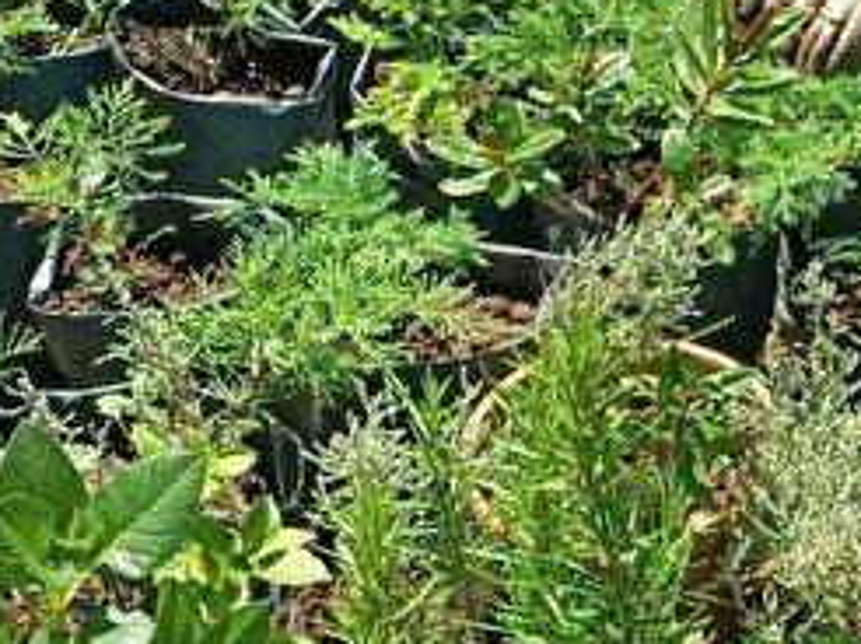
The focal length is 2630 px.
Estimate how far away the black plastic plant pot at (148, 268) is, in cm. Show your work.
Endpoints: (216, 200), (54, 383)
Actual size ≈ 24.1 cm
Apparent size = √((216 - 54)² + (383 - 200)²) = 244 px
Distance from the camera = focal length · actual size / apparent size = 2630 · 24.1 / 244 = 259.8 cm
